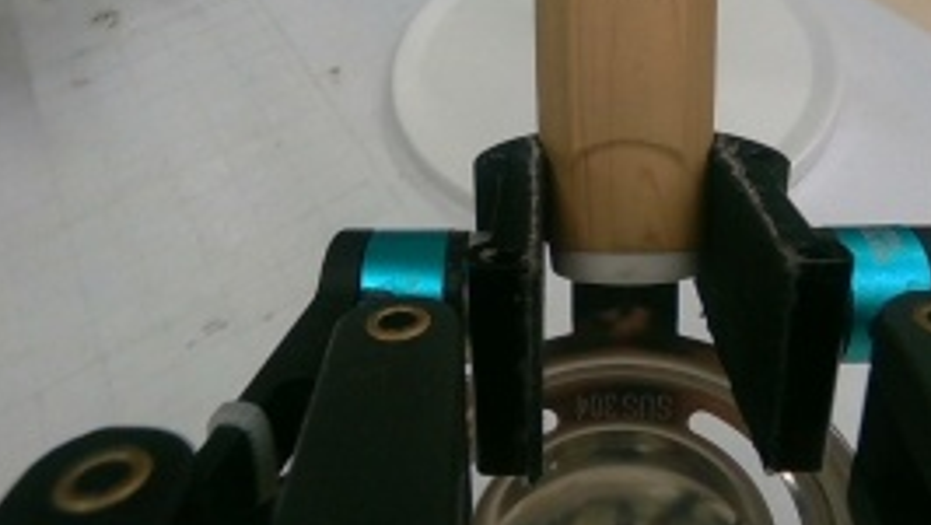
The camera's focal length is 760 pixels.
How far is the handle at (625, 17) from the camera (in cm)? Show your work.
Real span ≈ 2.4 cm
Endpoints: (537, 17), (715, 17)
Apparent span = 715 - 537 = 178 px
Distance from the camera = focal length · real span / apparent span = 760 · 2.4 / 178 = 10.2 cm
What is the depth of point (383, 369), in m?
0.061
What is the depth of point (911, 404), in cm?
6.1
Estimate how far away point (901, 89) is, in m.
0.340
